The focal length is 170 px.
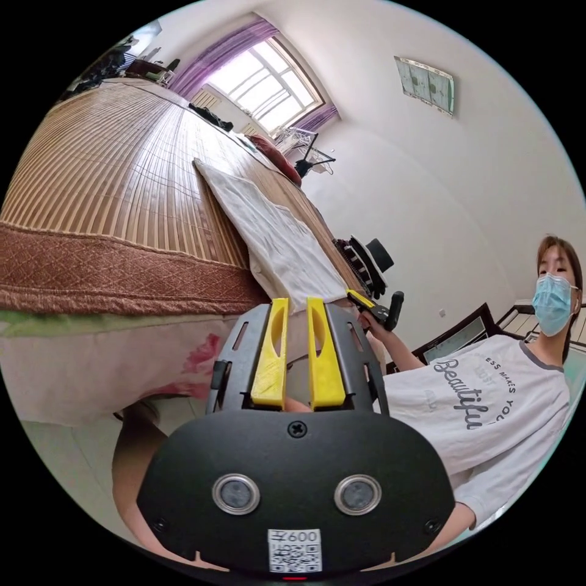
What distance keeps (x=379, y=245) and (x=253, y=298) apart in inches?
108.37

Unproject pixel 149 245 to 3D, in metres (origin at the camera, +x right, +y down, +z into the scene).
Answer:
(-0.161, -0.058, 0.144)

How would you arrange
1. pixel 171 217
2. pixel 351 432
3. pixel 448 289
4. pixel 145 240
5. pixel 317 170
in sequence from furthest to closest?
1. pixel 317 170
2. pixel 448 289
3. pixel 171 217
4. pixel 145 240
5. pixel 351 432

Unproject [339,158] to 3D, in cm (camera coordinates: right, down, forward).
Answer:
(98.3, -323.2, 315.2)

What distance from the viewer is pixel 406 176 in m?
2.533

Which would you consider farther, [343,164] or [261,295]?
[343,164]

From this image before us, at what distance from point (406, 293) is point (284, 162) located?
106.15 inches

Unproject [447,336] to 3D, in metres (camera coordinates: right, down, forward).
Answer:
(2.705, 0.683, 2.349)

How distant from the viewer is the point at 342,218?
127.78 inches

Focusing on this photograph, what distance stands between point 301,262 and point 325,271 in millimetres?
177

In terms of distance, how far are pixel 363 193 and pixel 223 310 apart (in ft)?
12.587

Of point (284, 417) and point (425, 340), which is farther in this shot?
point (425, 340)

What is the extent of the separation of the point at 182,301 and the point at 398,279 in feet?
10.716

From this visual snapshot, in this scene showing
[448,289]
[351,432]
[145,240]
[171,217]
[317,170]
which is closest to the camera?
[351,432]

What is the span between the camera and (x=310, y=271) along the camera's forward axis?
519 millimetres

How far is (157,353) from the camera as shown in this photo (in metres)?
0.130

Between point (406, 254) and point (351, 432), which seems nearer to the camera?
point (351, 432)

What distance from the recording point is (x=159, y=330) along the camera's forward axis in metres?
0.127

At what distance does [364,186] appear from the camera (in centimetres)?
297.6

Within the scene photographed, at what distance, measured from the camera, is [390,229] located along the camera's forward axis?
9.247 ft

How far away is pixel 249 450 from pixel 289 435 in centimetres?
1.4

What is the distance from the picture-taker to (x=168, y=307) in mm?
133

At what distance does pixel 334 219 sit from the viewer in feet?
10.920
